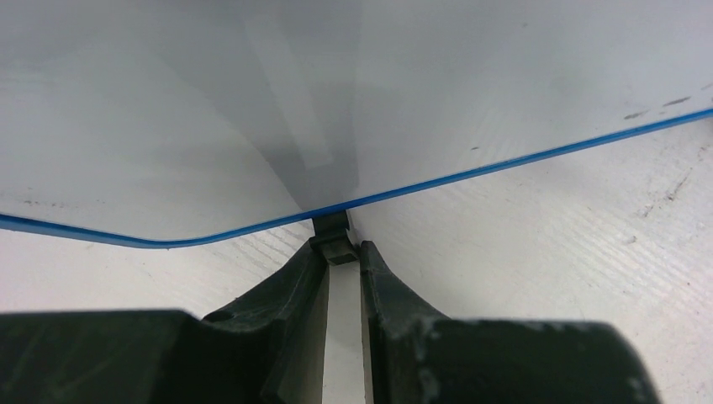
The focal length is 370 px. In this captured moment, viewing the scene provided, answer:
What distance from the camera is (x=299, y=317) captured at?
76 mm

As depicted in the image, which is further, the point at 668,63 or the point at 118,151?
the point at 118,151

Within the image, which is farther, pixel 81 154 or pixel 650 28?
pixel 81 154

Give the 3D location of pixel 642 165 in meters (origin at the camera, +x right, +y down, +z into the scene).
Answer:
(0.113, -0.016, 0.140)

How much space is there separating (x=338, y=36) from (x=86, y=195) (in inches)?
5.21

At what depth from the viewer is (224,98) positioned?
153 millimetres

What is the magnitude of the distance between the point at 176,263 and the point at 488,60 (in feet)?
0.506

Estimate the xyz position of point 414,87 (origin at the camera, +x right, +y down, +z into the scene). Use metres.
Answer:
(0.024, -0.048, 0.147)

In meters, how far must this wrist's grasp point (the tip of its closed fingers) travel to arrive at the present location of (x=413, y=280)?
0.033

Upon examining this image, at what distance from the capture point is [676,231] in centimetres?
14.4

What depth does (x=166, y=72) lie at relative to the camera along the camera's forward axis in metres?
0.152

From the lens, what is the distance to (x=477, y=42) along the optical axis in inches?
5.58

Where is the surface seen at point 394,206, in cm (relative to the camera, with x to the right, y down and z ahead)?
(1.6, 0.0, 14.8)

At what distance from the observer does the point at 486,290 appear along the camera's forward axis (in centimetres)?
15.3

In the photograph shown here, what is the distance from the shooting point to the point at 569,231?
14.6 centimetres

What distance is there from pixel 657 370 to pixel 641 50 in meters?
0.133

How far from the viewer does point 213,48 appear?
149 mm

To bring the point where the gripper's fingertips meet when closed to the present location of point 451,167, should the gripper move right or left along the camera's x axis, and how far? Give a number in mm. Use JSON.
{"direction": "right", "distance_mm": 45}

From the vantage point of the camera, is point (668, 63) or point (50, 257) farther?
point (50, 257)

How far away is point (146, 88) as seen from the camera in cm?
15.4

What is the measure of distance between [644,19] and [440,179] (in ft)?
0.314

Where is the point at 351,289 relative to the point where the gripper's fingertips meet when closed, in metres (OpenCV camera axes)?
(0.004, 0.018, 0.006)

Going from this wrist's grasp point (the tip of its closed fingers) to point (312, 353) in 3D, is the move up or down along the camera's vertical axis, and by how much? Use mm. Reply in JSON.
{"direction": "down", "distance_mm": 22}

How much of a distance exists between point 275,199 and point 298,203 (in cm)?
1.0

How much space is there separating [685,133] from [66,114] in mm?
255
